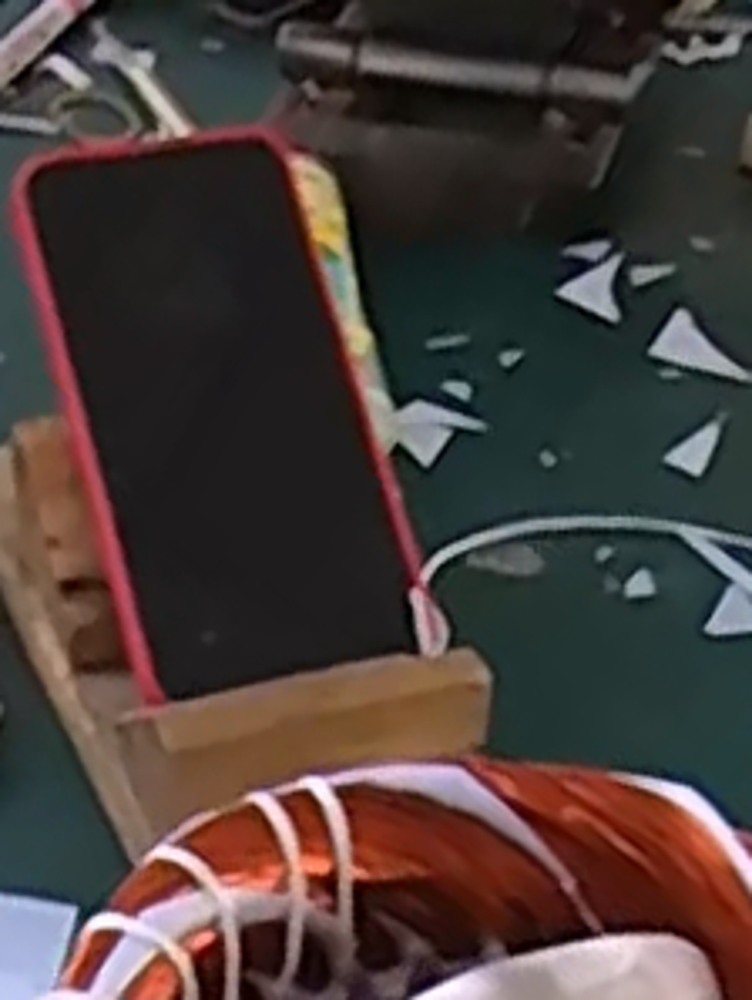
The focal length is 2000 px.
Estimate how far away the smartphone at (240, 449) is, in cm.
53.2
